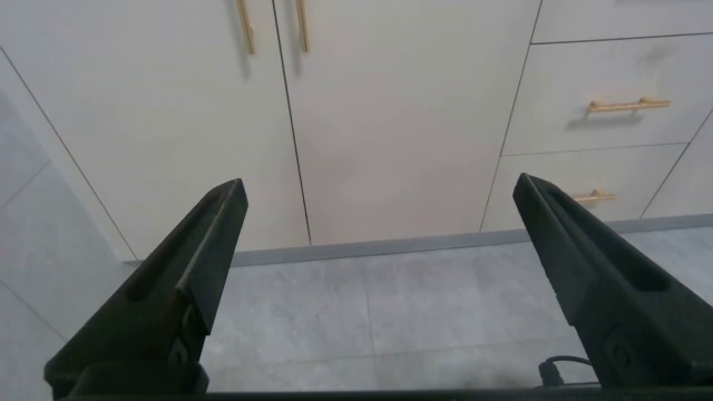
I'd like the distance from the camera to the spot at pixel (133, 243).
[A] 43.5 centimetres
[B] 75.2 centimetres
[C] 14.6 centimetres
[D] 25.2 centimetres
=> B
170 centimetres: is the spot at pixel (315, 310) farther than that from the camera?
[A] Yes
[B] No
=> B
How much distance separates the camera from the spot at pixel (436, 218)?
[A] 164.8 centimetres
[B] 40.0 centimetres
[C] 81.2 centimetres
=> C
